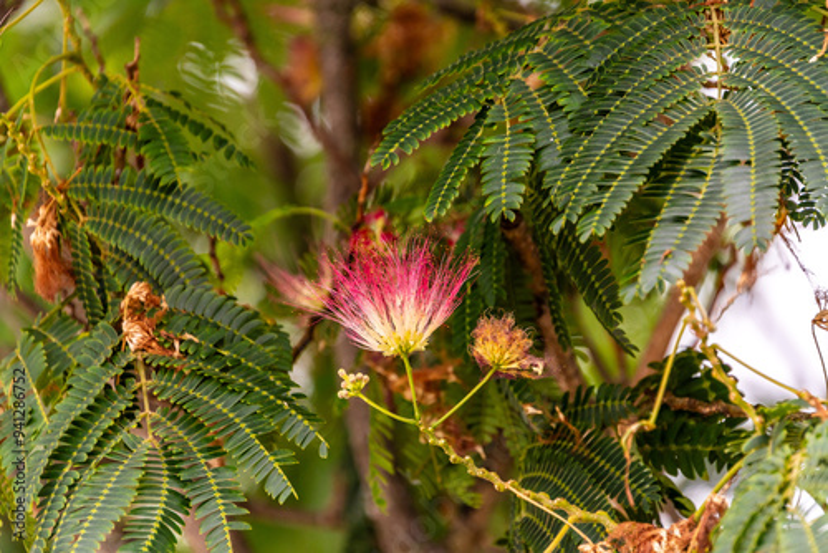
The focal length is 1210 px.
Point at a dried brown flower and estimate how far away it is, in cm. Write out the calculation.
Position in the image: (50, 255)
Opposite edges: (45, 202), (53, 300)
Apparent size = sqrt((53 - 45)**2 + (300 - 202)**2) = 98 px
Actual size ~ 3.5 cm
Depth = focal length * actual size / apparent size = 1210 * 3.5 / 98 = 43.2 cm
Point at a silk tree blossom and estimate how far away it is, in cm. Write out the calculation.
Position in the image: (394, 295)
Opposite edges: (322, 315), (471, 274)
Apparent size = sqrt((471 - 322)**2 + (315 - 274)**2) = 155 px
Actual size ~ 5.1 cm
Depth = focal length * actual size / apparent size = 1210 * 5.1 / 155 = 39.8 cm
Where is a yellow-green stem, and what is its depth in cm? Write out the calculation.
Position in the image: (524, 492)
Opposite edges: (421, 431), (610, 530)
Apparent size = sqrt((610 - 421)**2 + (530 - 431)**2) = 213 px
Actual size ~ 6.7 cm
Depth = focal length * actual size / apparent size = 1210 * 6.7 / 213 = 38.1 cm
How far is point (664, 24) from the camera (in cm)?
40.1
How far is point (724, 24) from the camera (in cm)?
39.8
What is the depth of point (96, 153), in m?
0.455
